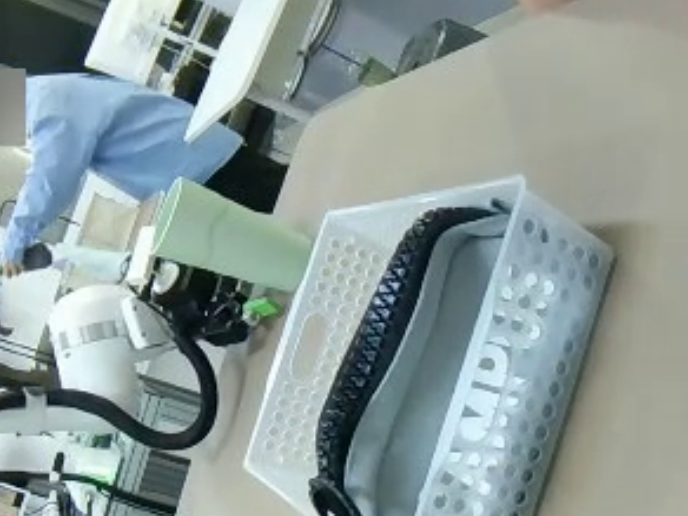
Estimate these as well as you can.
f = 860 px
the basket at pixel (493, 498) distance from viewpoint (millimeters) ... 406
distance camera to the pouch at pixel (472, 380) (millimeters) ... 396
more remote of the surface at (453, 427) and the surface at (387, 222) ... surface at (387, 222)
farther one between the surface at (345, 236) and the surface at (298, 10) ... surface at (298, 10)
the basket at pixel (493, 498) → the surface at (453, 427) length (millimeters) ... 47
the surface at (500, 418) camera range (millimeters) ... 405
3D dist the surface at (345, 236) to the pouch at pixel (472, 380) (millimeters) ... 257
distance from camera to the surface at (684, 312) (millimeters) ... 398
